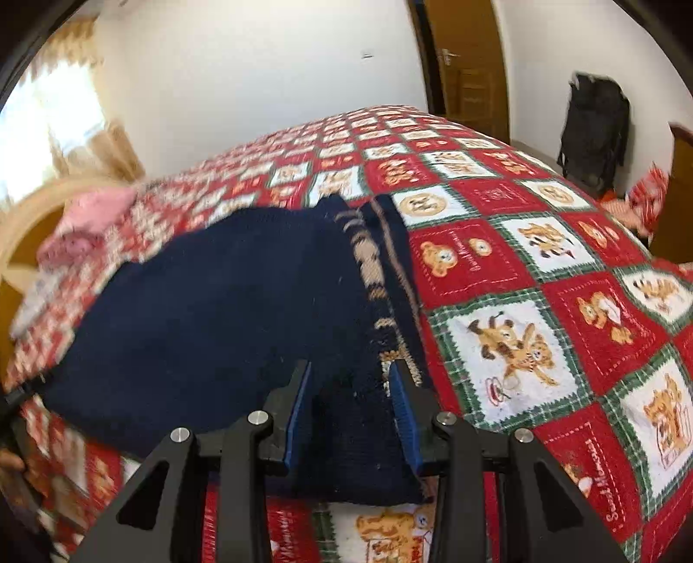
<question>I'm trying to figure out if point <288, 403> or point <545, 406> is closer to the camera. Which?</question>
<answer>Point <288, 403>.</answer>
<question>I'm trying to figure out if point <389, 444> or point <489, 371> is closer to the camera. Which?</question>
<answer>Point <389, 444>.</answer>
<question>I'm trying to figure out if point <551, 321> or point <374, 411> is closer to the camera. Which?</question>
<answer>Point <374, 411>.</answer>
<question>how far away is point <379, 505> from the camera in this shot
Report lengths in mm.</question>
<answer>Around 97 millimeters.</answer>
